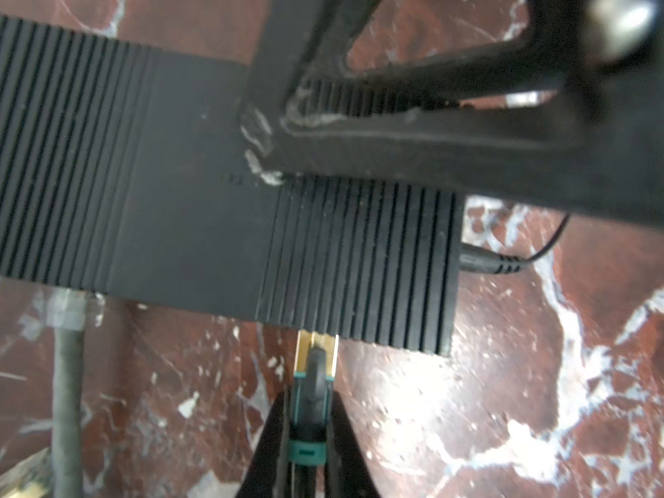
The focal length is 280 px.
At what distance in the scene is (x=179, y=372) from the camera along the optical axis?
0.308 ft

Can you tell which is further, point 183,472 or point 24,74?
point 183,472

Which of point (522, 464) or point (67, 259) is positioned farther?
point (522, 464)

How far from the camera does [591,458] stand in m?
0.111

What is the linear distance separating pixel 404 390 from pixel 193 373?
0.076m

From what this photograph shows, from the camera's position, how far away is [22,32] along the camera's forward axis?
7.1 cm

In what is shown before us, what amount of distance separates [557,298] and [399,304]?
79 millimetres

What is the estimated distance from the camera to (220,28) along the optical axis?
10.4 cm

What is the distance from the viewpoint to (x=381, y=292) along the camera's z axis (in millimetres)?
75

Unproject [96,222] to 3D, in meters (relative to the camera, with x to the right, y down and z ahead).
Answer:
(-0.063, -0.007, 0.069)

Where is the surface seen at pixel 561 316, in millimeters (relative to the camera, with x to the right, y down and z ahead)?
(86, 24, 114)

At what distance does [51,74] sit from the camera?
0.233ft

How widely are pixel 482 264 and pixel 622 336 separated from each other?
64mm

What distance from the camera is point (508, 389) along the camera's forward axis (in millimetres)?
109

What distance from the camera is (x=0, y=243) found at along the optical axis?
65mm

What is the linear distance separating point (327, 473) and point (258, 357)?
41 mm

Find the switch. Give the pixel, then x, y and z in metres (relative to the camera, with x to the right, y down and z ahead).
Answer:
(171, 172), at (-0.044, -0.020, 0.073)

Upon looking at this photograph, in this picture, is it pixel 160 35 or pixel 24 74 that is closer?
pixel 24 74
